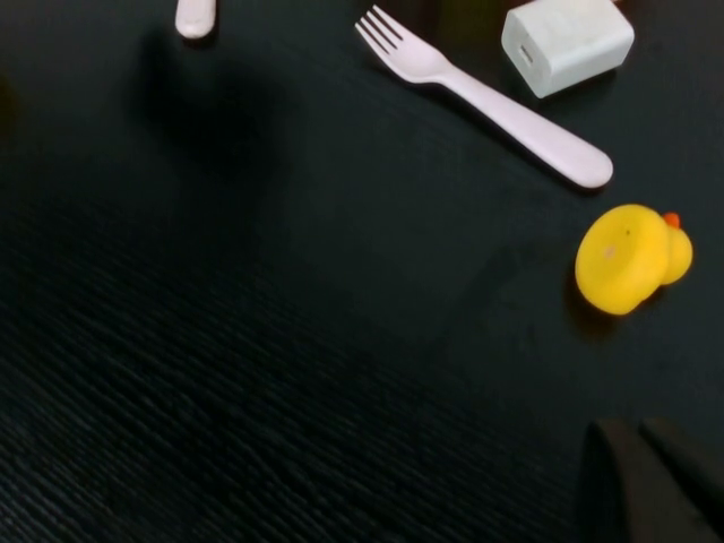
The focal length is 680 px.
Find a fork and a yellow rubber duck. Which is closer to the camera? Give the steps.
Fork: pixel (411, 57), depth ≈ 38.1 cm
Yellow rubber duck: pixel (637, 249), depth ≈ 29.7 cm
Depths: 29.7 < 38.1
Answer: yellow rubber duck
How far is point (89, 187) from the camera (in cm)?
35.8
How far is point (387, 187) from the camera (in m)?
0.354
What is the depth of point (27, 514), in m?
0.297
